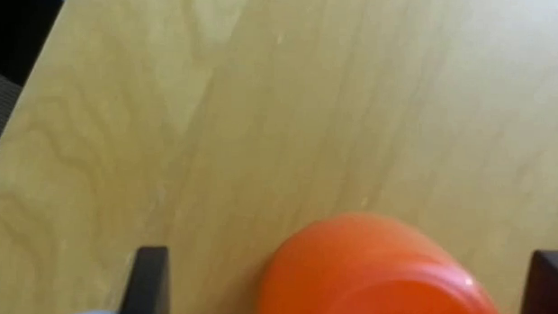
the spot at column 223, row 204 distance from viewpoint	256 mm
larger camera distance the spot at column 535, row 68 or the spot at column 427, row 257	the spot at column 535, row 68
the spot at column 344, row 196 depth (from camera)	257 mm
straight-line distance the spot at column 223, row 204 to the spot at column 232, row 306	40 mm
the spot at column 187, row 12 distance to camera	261 mm
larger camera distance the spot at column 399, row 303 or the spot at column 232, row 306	the spot at column 232, row 306
